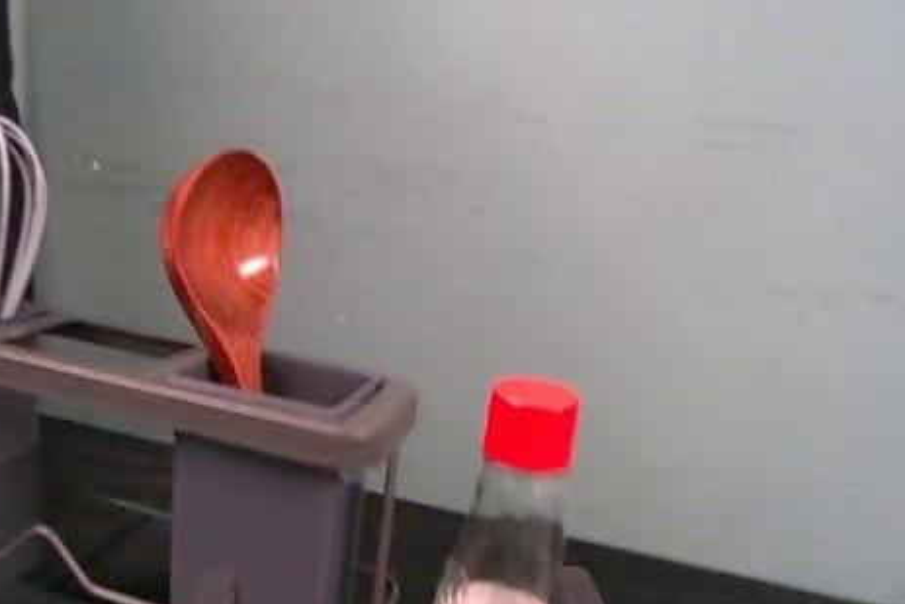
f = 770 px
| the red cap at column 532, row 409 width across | 2.7 centimeters |
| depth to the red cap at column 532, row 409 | 23.5 centimeters |
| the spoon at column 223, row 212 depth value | 28.3 centimeters |
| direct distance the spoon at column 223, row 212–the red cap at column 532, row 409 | 13.1 centimeters |
